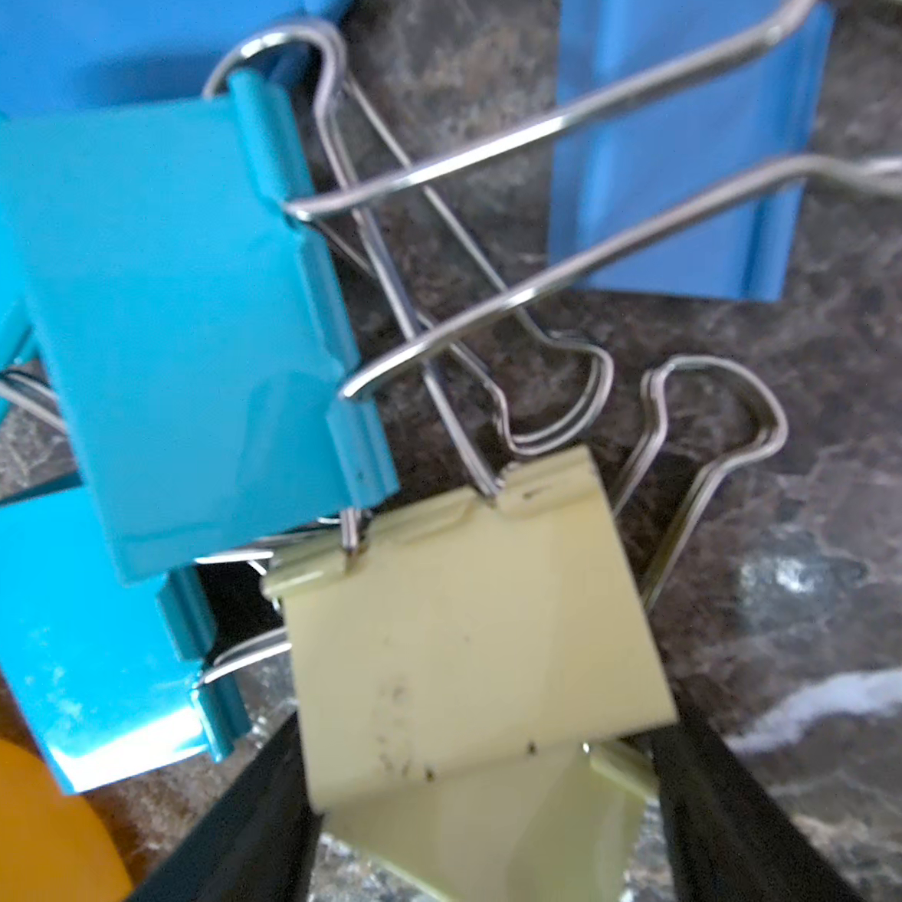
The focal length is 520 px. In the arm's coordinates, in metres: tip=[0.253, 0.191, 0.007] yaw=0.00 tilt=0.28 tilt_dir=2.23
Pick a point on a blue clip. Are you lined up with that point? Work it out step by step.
Blue clip: at (100, 647)
Spot straight below the gripper: (487, 737)
Offset right in the image ~ -0.064 m
Offset up in the image ~ 0.019 m
Image right, in the arm's axes = (cos(yaw), sin(yaw)) = (cos(0.00), sin(0.00)) = (1.000, 0.000)
Image up, in the arm's axes = (-sin(yaw), cos(yaw)) = (0.000, 1.000)
Move = offset right * image right + offset up * image up = -0.064 * (1.000, 0.000) + 0.019 * (0.000, 1.000) = (-0.064, 0.019) m
Goal = tip + move = (0.253, 0.191) + (-0.064, 0.019) = (0.189, 0.210) m
Distance to move = sqrt((-0.064)**2 + 0.019**2) = 0.067 m
Lined up (within 0.02 m)? 0.067 >= 0.02, so no
